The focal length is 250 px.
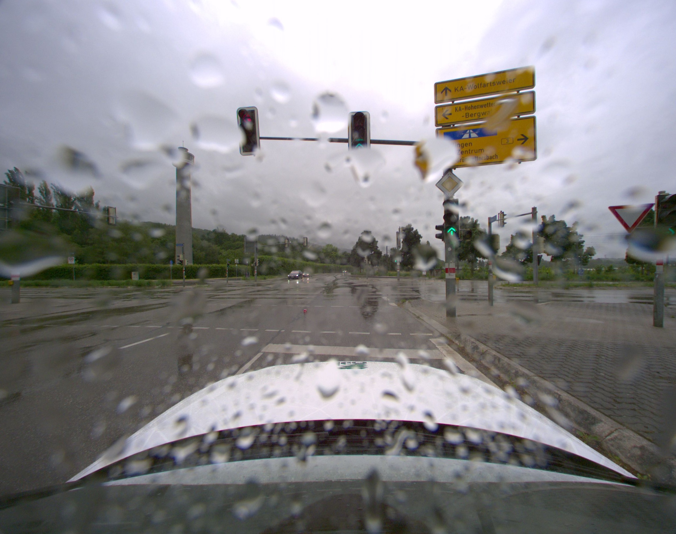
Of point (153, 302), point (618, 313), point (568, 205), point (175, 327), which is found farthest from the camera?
point (153, 302)

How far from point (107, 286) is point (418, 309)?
3231cm

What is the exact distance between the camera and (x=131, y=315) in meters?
8.71

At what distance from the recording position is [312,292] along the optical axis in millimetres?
16317

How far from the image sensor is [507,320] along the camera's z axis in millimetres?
6894

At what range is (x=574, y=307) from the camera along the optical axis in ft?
29.9

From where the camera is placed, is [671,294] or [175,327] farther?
[671,294]

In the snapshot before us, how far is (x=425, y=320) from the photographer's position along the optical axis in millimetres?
7245

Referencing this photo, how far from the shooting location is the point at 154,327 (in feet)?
21.9

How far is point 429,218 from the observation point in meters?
7.87

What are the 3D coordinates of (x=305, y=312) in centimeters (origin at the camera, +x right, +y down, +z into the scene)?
(-131, 165, 899)

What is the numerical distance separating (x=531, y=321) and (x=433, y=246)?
126 inches

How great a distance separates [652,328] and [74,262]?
57.2 meters

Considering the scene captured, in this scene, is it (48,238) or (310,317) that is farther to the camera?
(48,238)

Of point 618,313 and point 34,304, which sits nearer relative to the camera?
point 618,313

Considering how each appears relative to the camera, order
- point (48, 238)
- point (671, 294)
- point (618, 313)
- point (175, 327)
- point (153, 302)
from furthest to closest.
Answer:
point (48, 238)
point (671, 294)
point (153, 302)
point (618, 313)
point (175, 327)

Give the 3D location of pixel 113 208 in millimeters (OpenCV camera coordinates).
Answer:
(-16645, -4065, 18365)

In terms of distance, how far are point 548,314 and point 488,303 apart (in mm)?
2330

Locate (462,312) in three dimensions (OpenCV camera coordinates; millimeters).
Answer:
(3825, 1468, 8058)

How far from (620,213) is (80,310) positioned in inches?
752

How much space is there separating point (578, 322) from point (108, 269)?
181 ft

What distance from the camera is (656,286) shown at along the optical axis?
51.9ft

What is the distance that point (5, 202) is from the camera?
13026 mm
